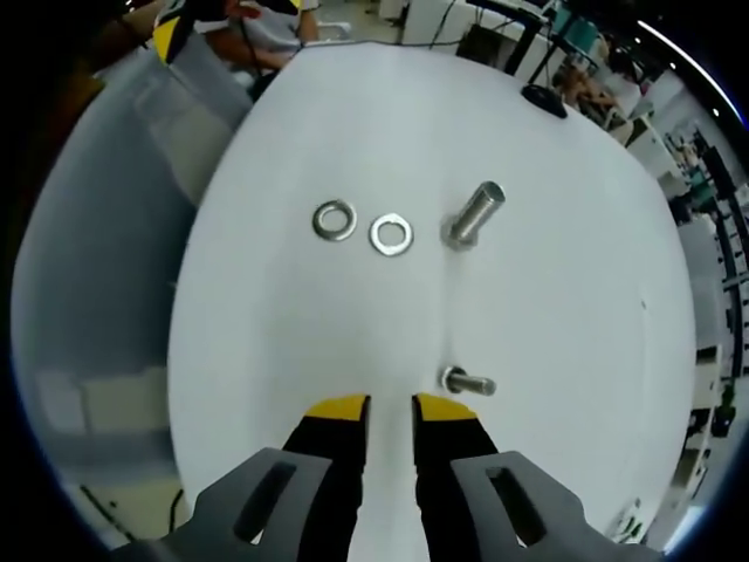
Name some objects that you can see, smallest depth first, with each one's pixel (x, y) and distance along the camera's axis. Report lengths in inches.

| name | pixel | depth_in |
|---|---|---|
| silver metal bolt | [455, 379] | 5.8 |
| silver metal bolt | [460, 232] | 7.1 |
| silver metal washer | [389, 251] | 7.4 |
| silver metal washer | [349, 211] | 7.6 |

